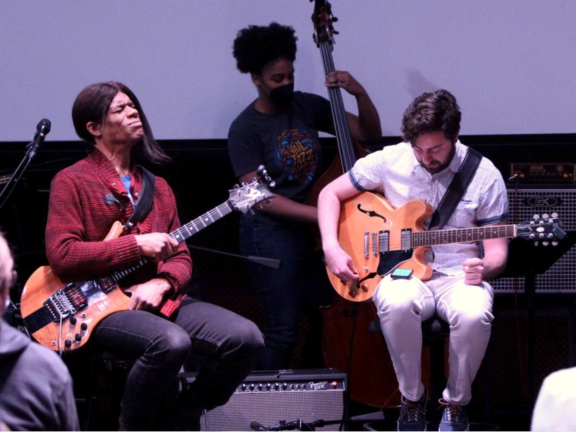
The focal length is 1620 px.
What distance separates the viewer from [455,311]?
20.7 ft

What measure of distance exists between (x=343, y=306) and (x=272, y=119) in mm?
1081

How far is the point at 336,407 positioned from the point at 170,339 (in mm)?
1215

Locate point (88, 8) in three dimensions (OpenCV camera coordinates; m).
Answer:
(-1.08, -1.13, 8.82)

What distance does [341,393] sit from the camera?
22.7 feet

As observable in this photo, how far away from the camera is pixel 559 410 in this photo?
2.64 metres

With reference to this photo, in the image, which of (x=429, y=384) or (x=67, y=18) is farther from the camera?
(x=67, y=18)

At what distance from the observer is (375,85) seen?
8.73 m

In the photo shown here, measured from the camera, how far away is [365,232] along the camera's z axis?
23.6 ft

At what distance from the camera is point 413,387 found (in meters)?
6.44

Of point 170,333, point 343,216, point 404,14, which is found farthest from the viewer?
point 404,14

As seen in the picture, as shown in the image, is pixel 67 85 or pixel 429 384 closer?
pixel 429 384

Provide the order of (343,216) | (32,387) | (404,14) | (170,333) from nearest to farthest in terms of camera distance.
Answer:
(32,387) → (170,333) → (343,216) → (404,14)

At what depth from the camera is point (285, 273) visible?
7860mm

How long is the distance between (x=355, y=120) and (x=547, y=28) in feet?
3.79

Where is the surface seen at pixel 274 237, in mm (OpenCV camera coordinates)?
(-65, 105, 7951)

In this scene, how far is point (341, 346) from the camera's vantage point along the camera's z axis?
25.0 ft

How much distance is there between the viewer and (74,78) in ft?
28.9

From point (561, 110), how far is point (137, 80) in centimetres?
228

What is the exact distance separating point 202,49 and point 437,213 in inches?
94.0

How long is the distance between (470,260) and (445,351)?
1119mm

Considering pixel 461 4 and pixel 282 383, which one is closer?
pixel 282 383

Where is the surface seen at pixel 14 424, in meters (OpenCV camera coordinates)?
(-0.53, 0.40, 3.12)
